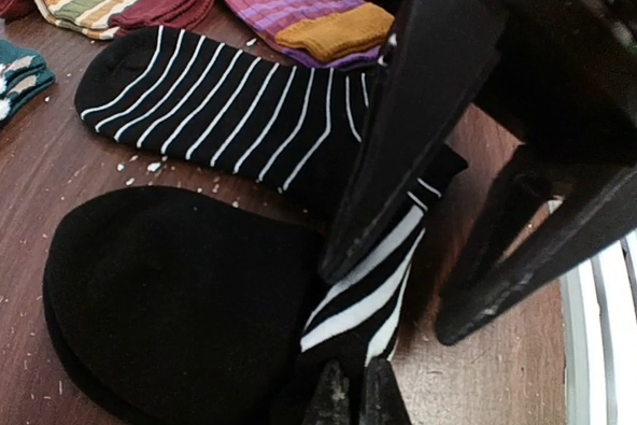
1. If the image is split into two equal columns numbered 0 and 1 from the left, which holds the thinly striped sock at 173,93, column 1 or column 0?
Column 0.
2. If the thinly striped sock at 173,93 slid straight toward the gripper, which way would it move across this image, right or left?
Right.
